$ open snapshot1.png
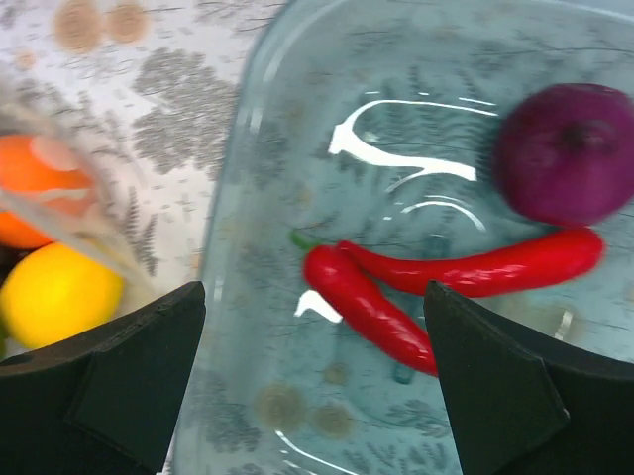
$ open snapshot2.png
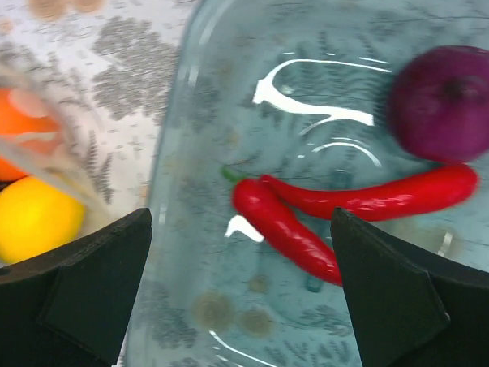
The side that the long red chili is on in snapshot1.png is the right.
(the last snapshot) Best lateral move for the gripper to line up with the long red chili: right.
